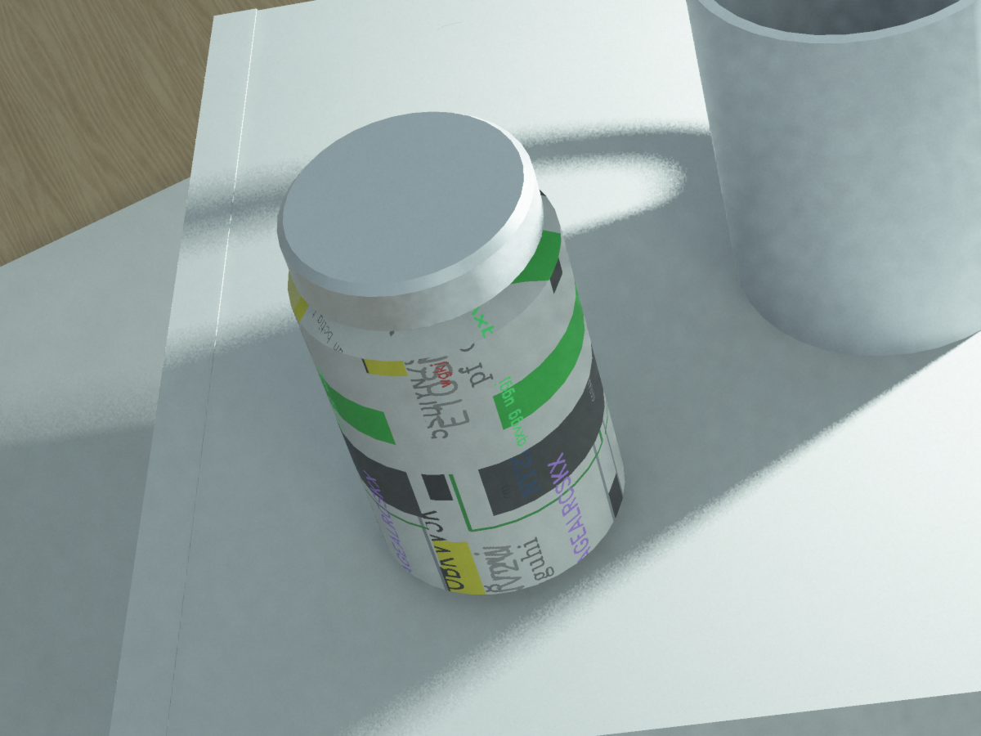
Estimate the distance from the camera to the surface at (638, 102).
approx. 67.5 centimeters
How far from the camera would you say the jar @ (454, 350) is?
approx. 48.7 centimeters
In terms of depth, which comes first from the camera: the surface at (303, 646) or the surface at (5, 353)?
the surface at (303, 646)
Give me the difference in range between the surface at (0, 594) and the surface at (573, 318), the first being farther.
approx. 70.9 centimeters
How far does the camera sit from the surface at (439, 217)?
approx. 48.7 centimeters
